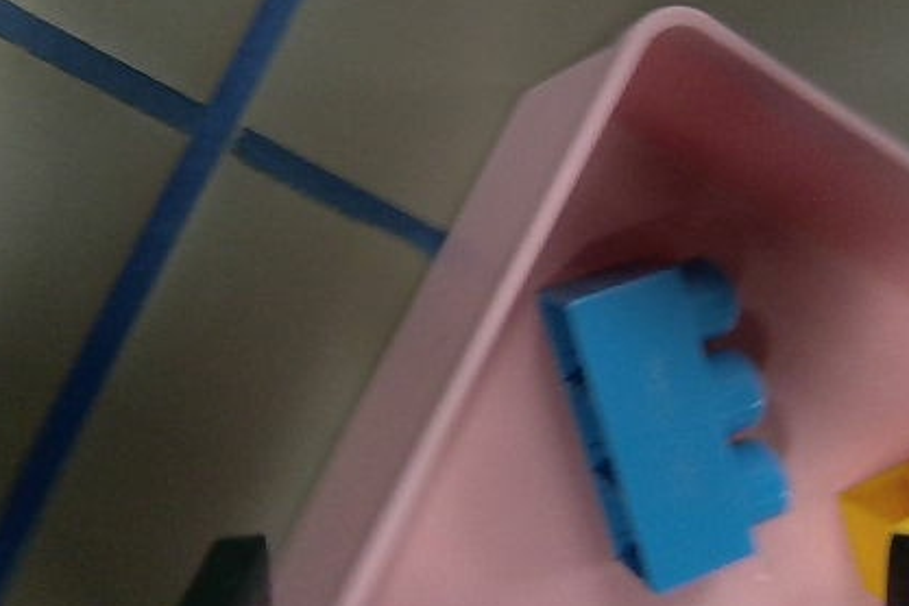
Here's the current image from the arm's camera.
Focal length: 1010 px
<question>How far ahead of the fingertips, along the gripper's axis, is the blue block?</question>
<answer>It's 14.4 cm.</answer>
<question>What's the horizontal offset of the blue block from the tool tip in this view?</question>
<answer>3.4 cm to the right to line up with the blue block.</answer>
